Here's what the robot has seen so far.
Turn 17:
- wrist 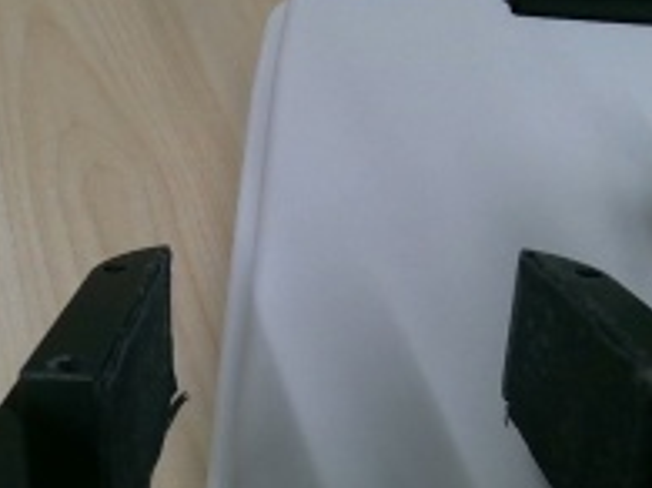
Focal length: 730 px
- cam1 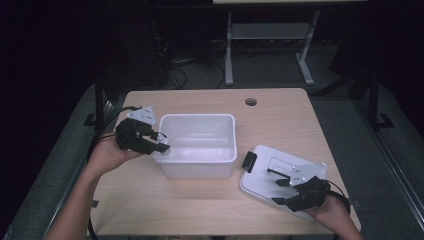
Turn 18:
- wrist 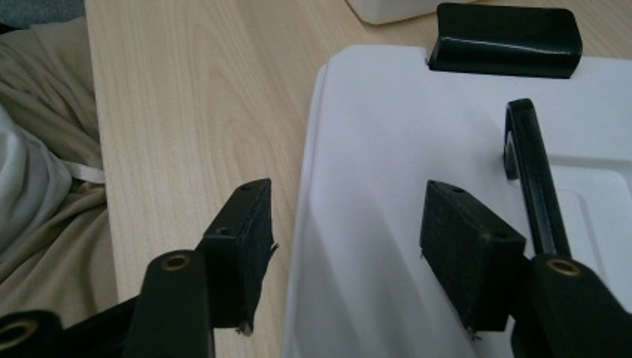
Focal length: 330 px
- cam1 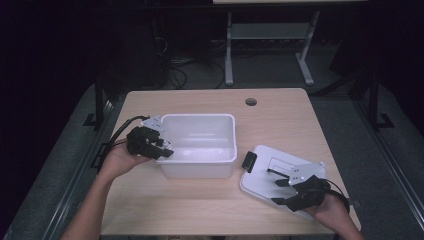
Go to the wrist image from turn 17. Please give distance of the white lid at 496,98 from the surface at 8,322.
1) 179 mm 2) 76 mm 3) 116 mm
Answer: 3)
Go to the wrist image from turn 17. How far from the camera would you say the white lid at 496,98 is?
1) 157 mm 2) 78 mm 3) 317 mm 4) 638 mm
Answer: 1)
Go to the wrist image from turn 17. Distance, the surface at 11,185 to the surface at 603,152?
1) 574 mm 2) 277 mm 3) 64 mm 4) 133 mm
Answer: 4)
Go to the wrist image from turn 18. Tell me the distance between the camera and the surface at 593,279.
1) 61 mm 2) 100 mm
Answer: 1)
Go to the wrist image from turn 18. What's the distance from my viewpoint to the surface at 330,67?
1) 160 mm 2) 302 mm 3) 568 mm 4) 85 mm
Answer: 1)
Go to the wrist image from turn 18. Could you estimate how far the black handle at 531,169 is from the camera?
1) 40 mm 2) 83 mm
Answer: 2)
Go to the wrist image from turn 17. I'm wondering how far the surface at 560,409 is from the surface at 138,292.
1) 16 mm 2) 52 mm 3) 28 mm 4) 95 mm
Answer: 2)
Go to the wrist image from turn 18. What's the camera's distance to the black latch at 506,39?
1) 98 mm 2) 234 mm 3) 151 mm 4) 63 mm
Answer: 3)
